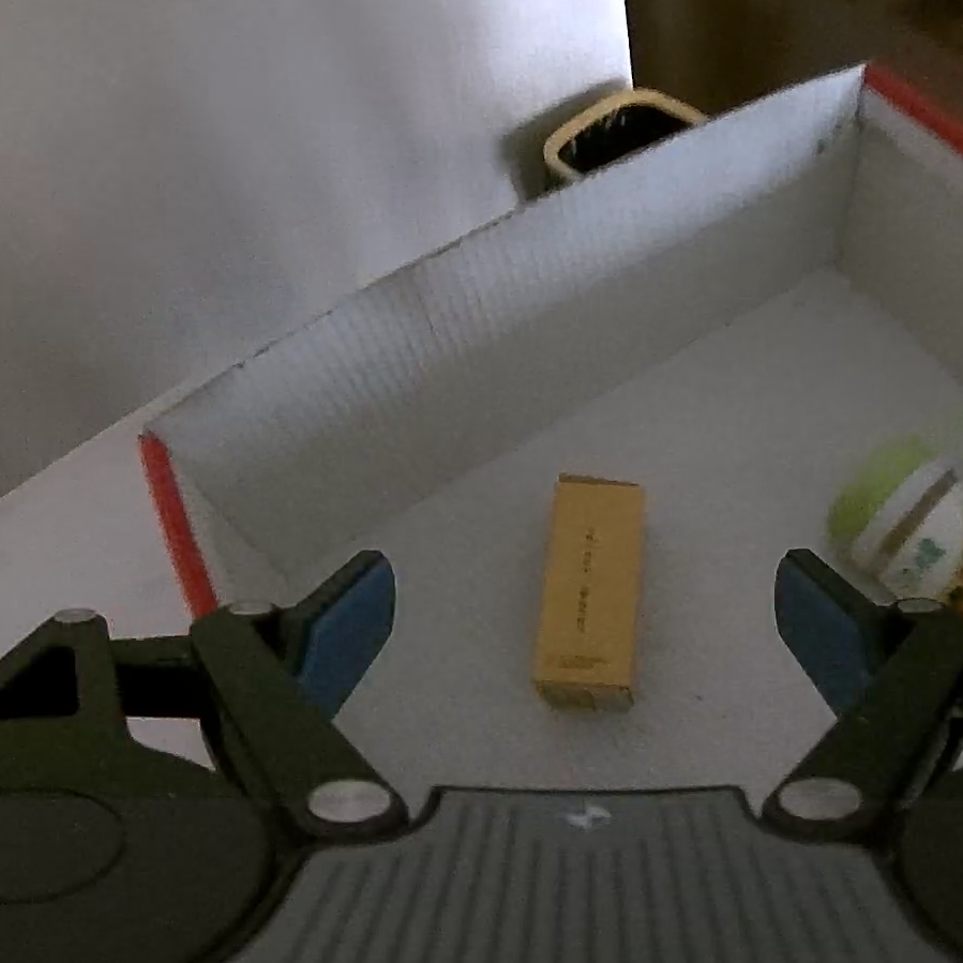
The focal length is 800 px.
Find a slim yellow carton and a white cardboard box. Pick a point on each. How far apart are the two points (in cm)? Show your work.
Slim yellow carton: pixel (588, 591), depth ≈ 23.5 cm
White cardboard box: pixel (670, 258), depth ≈ 27.7 cm
Gap in the image plane ≈ 10.9 cm
Depth gap = 27.7 − 23.5 = 4.2 cm
Straight-line distance = √(gap in the image plane² + depth gap²) = √(10.9² + 4.2²) = 11.7 cm
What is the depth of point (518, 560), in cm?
27.8
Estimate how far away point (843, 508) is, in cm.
24.3
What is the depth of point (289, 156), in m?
0.961
